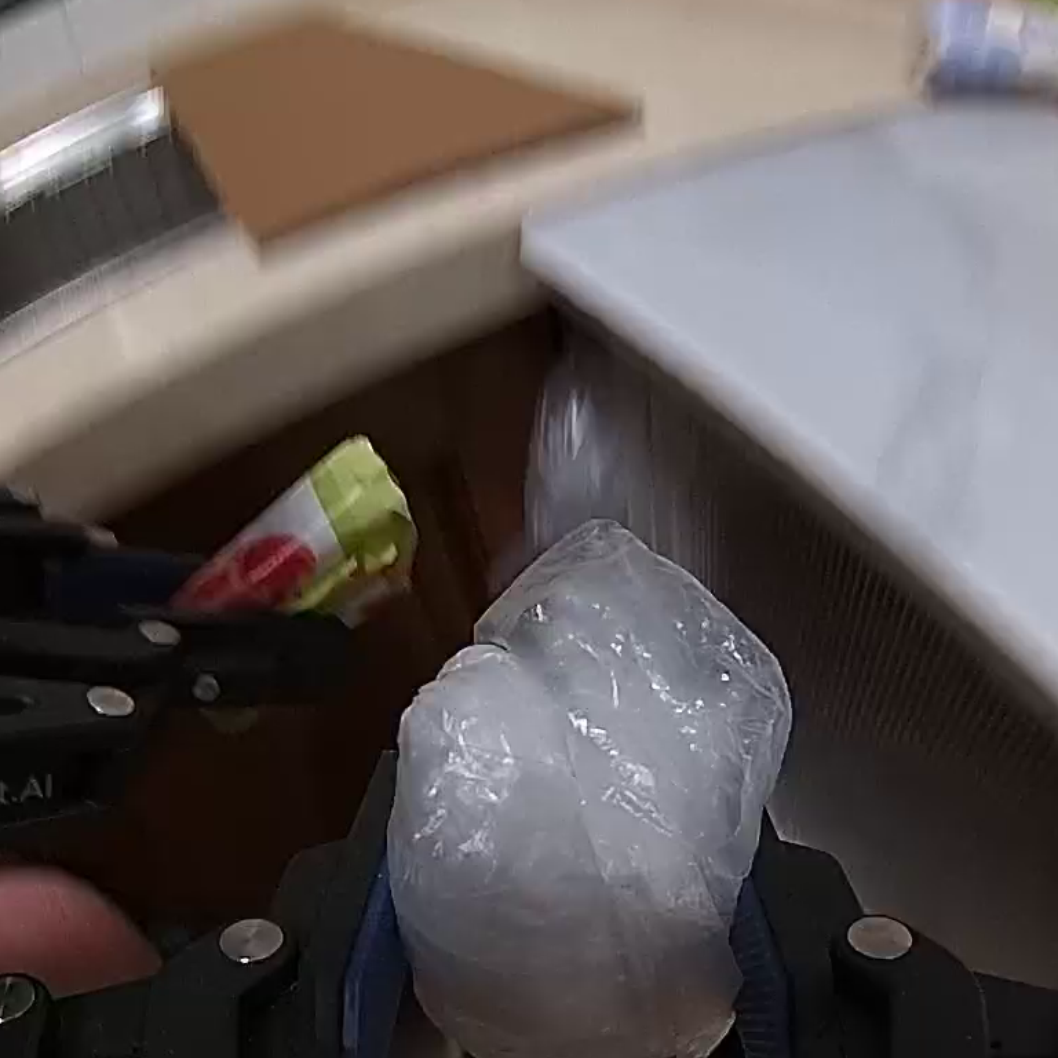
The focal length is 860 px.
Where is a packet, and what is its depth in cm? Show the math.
Position in the image: (321, 532)
Edges: (263, 510), (361, 619)
Span in pixels = sqrt((361 - 263)**2 + (619 - 510)**2) = 147 px
Real span ~ 3.2 cm
Distance = focal length * real span / span in pixels = 860 * 3.2 / 147 = 18.7 cm
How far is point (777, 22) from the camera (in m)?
0.44
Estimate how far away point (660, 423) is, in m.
0.30
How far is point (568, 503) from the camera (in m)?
0.36
